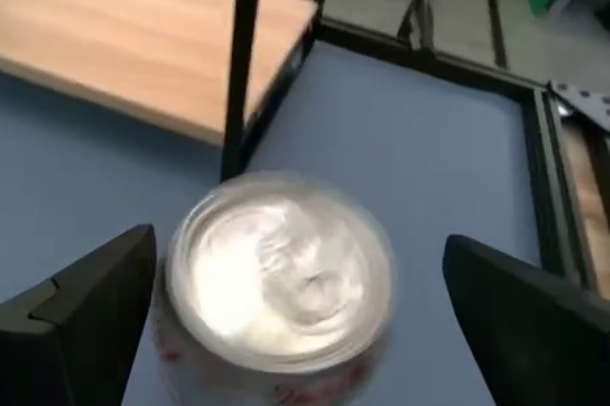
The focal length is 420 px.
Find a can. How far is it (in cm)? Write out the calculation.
Location: (273, 297)
Endpoints: (155, 294), (392, 294)
Size in the image = 392 - 155 = 237 px
Actual size ≈ 5.8 cm
Distance from the camera = focal length × actual size / size in the image = 420 × 5.8 / 237 = 10.3 cm
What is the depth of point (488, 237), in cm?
27.7
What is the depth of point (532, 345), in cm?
7.6
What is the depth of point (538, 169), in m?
0.33
